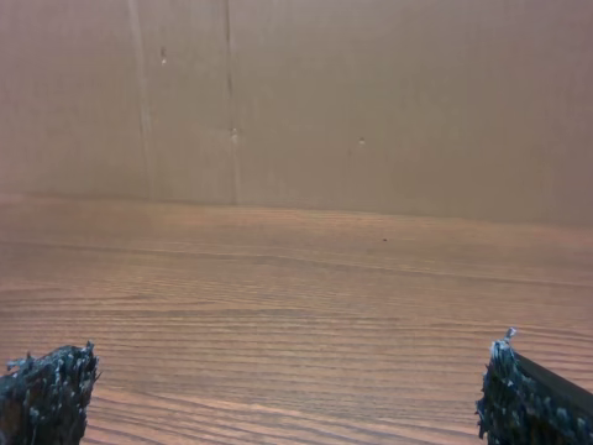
Input: Depth of the surface at x=0, y=58 from the viewer? Answer in centimeters. No need to be exact. Format: JSON
Output: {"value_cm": 61}
Input: i need the depth for the surface at x=90, y=377
Answer in centimeters. No need to be exact. Format: JSON
Output: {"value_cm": 10}
Input: The surface at x=336, y=193 farther than the surface at x=519, y=69 by? Answer in centimeters. No need to be exact. Format: JSON
Output: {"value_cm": 10}
Input: Quick one: the surface at x=75, y=74 nearer the lens than the surface at x=266, y=302? Format: JSON
Output: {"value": false}
Input: Compute the depth of the surface at x=366, y=355 in camera coordinates. Answer in centimeters. No need to be exact. Format: JSON
Output: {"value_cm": 35}
